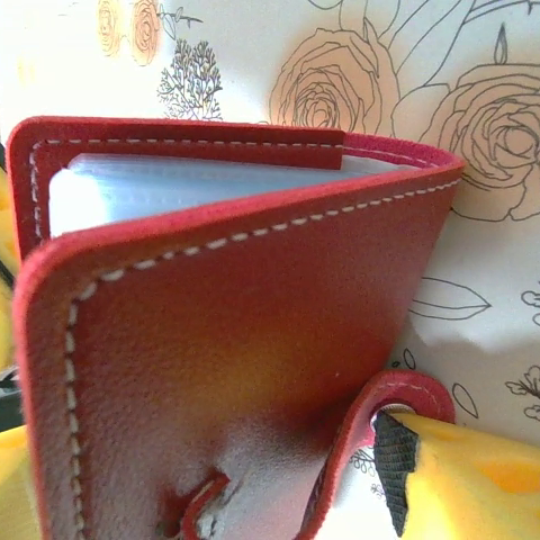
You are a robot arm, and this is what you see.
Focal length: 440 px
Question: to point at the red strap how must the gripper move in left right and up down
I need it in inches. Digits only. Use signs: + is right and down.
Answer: 1.4, -0.5

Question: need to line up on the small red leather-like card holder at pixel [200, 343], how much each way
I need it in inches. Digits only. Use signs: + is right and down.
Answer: -0.2, -1.6

